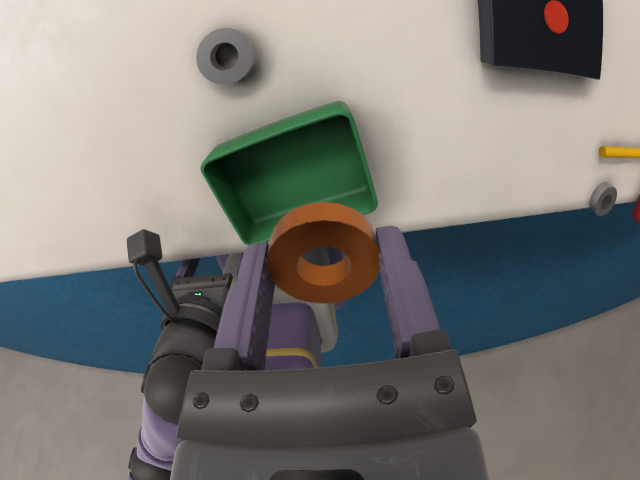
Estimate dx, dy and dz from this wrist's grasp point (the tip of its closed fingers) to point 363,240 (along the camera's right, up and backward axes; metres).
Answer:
(0.015, 0.004, 0.018)

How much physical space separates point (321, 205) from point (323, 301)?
4.6cm

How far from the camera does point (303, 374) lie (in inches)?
2.61

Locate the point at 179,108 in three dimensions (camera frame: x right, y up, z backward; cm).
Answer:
(-10.7, 10.0, -19.8)

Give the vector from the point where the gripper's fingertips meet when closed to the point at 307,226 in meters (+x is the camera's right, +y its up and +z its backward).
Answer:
(-0.006, 0.009, 0.023)

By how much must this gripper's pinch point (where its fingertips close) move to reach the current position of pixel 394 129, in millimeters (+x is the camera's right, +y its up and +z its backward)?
(55, 87, -82)

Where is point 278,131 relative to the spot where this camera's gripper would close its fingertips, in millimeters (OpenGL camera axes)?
(-28, 72, -51)

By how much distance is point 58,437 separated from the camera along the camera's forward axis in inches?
60.30

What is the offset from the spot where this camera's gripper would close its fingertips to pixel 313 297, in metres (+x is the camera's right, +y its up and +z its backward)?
(-0.004, -0.022, -0.002)

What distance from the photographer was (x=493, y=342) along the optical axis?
70.96 inches

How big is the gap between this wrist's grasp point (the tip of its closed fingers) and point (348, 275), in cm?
1.6

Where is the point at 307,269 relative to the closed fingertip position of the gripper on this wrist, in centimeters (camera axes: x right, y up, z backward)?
(-0.7, -0.9, -0.1)

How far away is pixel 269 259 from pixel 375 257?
4.2cm

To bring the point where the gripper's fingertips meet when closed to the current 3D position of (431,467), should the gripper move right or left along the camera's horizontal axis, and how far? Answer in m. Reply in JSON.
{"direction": "right", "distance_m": 0.020}

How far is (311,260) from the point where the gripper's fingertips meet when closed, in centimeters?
38.6

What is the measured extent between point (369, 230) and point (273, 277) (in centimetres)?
4.4

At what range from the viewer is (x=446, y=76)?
0.607ft

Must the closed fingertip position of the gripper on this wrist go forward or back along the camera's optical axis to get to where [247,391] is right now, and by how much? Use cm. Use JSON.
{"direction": "back", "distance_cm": 6.6}

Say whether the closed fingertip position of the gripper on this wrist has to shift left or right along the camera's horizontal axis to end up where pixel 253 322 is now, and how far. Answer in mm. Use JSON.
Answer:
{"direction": "left", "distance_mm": 23}

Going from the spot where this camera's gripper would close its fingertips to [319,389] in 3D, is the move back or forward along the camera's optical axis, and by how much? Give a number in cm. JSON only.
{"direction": "back", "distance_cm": 6.8}
